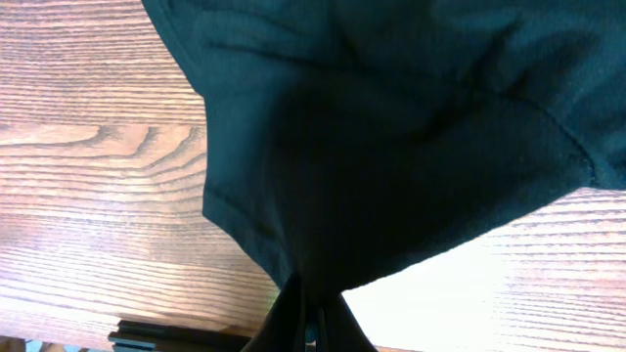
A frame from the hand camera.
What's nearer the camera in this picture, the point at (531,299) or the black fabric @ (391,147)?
The black fabric @ (391,147).
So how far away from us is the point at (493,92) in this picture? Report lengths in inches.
6.5 inches.
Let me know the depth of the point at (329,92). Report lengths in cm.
17.7 centimetres.
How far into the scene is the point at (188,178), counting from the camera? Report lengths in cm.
22.3 centimetres.
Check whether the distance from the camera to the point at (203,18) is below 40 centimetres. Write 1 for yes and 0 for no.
1
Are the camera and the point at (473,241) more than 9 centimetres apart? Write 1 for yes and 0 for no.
1
